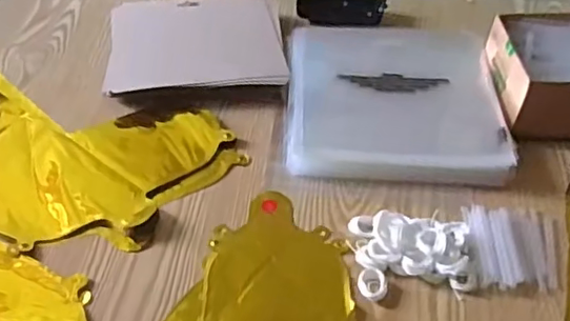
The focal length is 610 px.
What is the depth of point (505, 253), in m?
0.524
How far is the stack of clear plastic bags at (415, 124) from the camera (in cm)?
66.3
